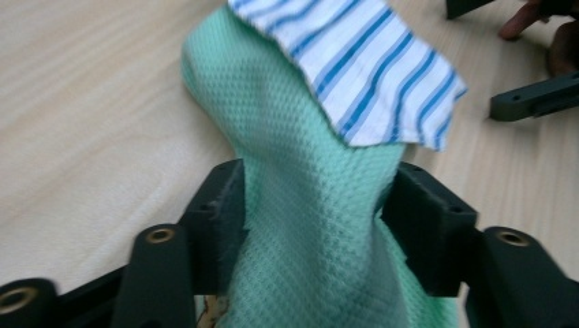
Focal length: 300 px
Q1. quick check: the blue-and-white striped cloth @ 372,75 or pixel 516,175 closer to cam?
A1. blue-and-white striped cloth @ 372,75

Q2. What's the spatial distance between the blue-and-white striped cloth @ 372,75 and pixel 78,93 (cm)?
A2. 12.4

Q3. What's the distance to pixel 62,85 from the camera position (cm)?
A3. 12.7

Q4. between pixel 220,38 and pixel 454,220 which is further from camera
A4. pixel 220,38

